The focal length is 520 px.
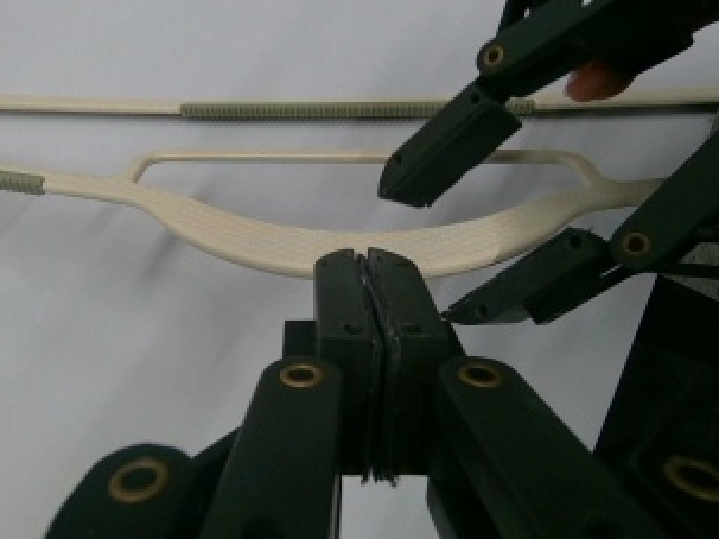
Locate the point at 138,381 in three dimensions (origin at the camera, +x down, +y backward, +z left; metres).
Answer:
(0.039, -0.173, 0.077)

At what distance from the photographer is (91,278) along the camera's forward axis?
187 millimetres

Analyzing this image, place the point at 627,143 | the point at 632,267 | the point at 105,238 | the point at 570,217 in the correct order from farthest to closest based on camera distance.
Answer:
the point at 627,143
the point at 105,238
the point at 570,217
the point at 632,267

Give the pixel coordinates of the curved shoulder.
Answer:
(281, 233)

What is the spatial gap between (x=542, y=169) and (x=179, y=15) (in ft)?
0.605

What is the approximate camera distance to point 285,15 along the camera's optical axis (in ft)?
0.801

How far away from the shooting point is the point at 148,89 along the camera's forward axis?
0.225m

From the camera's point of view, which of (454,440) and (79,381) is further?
(79,381)

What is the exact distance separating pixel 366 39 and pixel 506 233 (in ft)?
0.498

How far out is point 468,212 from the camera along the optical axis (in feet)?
0.667

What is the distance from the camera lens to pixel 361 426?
7.9cm

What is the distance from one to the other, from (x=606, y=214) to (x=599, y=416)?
7.5cm

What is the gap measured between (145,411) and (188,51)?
0.165 meters

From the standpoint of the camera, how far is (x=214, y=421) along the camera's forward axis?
16.9 cm

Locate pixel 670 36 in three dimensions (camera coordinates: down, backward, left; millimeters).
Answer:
(-59, -138, -79)

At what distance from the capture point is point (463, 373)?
7.1 centimetres

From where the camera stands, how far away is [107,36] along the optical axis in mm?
237

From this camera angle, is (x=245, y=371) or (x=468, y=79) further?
(x=468, y=79)
